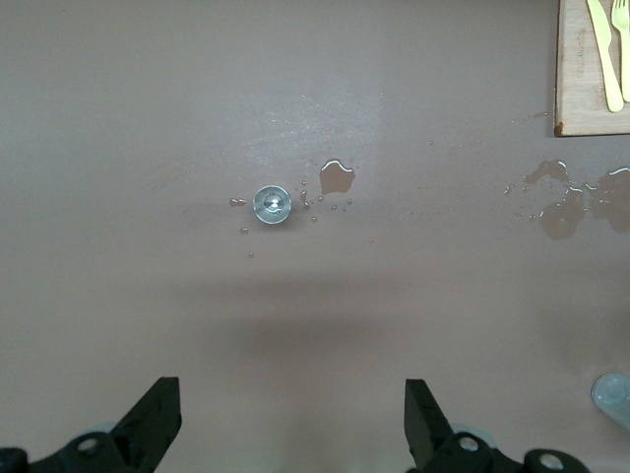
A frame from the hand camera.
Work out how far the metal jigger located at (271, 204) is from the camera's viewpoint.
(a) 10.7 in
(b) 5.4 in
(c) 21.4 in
(c)
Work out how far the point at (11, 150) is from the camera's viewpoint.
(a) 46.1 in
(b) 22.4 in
(b)
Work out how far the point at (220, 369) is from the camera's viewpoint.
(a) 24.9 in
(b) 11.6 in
(a)
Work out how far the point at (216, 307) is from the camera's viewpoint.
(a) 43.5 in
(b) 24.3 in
(b)
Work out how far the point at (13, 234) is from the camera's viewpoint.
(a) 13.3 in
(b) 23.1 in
(b)
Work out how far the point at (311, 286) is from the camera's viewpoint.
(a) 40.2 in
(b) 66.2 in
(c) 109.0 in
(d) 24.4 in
(d)
